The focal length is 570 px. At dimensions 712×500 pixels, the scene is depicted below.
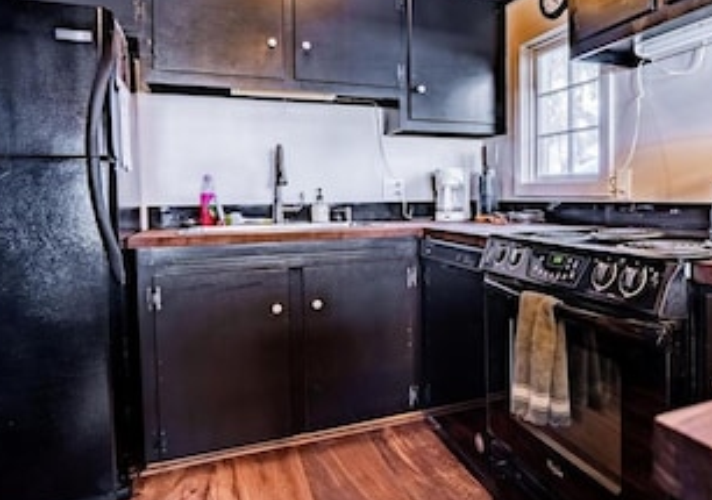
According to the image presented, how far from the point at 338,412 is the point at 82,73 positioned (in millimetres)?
1586

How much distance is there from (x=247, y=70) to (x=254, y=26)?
21 cm

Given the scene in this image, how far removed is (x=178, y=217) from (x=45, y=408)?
3.59ft

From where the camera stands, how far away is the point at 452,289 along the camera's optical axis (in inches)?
91.7

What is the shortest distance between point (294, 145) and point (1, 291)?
57.3 inches

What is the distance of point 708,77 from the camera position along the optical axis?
1843 mm

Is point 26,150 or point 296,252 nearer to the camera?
point 26,150

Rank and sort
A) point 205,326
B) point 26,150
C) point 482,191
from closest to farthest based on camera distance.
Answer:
1. point 26,150
2. point 205,326
3. point 482,191

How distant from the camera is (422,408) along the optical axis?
266 cm

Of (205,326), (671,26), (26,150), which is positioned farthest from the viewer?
(205,326)

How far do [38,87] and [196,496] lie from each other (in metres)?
1.46

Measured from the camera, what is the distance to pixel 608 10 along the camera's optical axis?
179 cm

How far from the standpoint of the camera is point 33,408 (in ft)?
6.96

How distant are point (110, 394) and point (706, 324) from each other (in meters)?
1.92

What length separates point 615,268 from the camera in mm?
1340

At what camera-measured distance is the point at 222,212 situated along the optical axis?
3015 millimetres

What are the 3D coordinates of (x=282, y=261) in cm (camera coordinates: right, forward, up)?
(-26, 247, -4)

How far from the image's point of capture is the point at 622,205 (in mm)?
2280

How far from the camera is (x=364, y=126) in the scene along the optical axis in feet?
10.5

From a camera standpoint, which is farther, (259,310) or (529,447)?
(259,310)

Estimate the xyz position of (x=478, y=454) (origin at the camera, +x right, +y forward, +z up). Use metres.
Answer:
(0.48, 2.11, -0.77)

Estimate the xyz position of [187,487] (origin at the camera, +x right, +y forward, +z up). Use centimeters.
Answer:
(-57, 231, -86)
